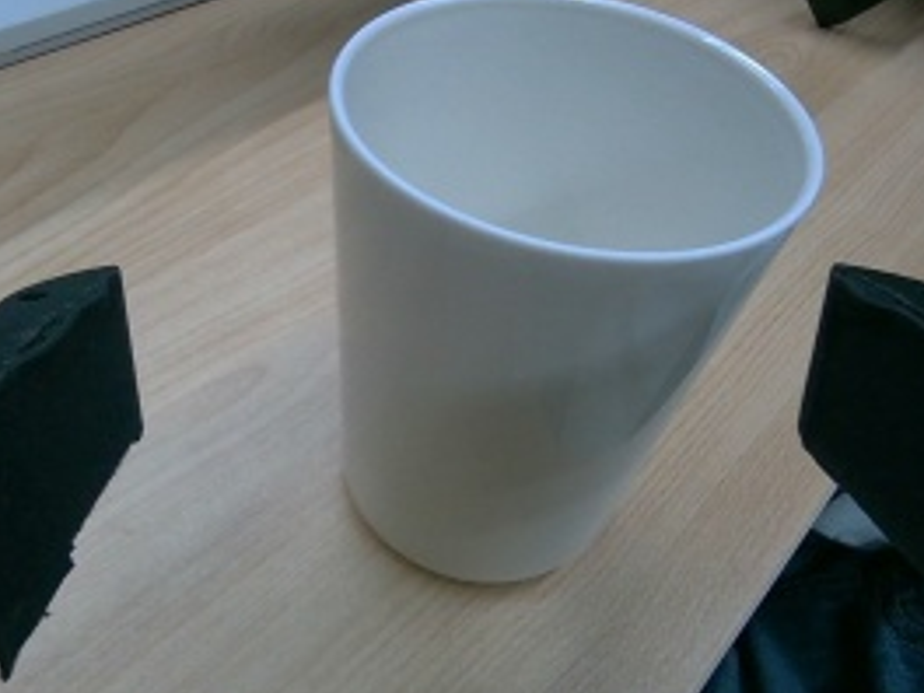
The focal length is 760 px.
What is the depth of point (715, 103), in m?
0.13
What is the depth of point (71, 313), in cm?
8.3
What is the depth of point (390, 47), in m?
0.13
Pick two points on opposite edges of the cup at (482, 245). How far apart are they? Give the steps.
Actual size ≈ 6.3 cm
Edge pixels: (334, 150), (687, 378)
Size in the image = √((687 - 334)² + (378 - 150)²) = 420 px
